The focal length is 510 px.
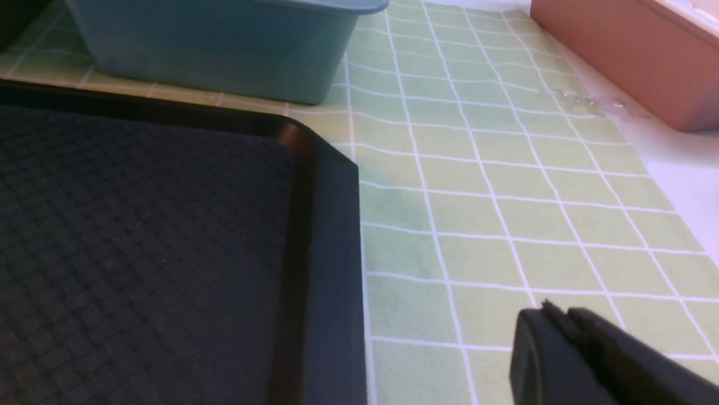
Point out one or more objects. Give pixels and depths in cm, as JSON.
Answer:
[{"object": "salmon-pink box", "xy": [629, 50], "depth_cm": 45.5}]

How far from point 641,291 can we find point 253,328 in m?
0.222

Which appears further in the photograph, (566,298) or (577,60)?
(577,60)

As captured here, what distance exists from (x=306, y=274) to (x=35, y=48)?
300mm

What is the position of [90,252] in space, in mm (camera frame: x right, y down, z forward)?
(-141, 21, 258)

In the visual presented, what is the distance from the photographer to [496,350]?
10.14 inches

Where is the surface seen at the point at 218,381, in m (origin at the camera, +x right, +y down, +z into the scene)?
(-0.065, 0.073, 0.221)

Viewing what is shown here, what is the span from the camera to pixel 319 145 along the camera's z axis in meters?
0.325

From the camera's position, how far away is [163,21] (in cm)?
32.7

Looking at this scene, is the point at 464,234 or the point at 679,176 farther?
the point at 679,176

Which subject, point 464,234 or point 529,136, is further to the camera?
point 529,136

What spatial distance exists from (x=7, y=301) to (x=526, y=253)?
271mm

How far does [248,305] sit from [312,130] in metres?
0.135

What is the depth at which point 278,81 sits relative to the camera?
0.367 metres

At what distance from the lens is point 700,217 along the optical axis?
358 mm

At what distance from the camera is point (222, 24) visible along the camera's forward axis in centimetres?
32.7

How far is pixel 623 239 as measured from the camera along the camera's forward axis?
331 millimetres

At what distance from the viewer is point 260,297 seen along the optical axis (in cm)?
25.4
